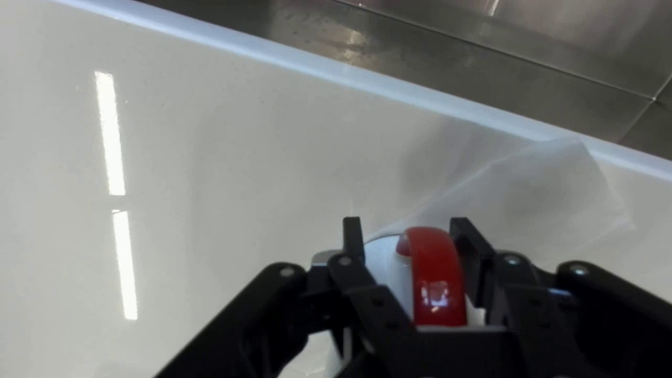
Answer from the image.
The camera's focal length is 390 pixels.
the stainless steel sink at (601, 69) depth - 31.1 centimetres.
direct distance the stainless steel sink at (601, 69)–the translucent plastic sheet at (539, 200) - 20.0 centimetres.
